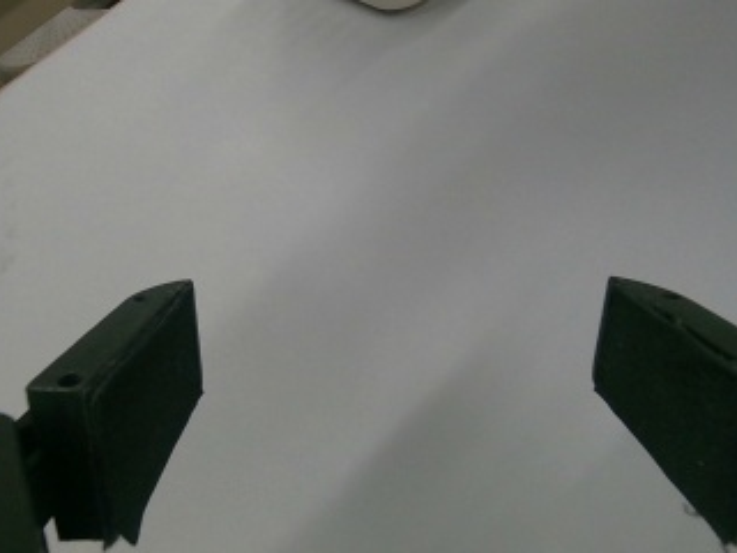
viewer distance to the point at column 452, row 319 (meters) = 0.169
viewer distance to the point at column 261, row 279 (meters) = 0.200
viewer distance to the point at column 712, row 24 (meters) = 0.203
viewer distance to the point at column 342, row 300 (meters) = 0.184
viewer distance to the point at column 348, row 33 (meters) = 0.268
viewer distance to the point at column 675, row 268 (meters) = 0.157
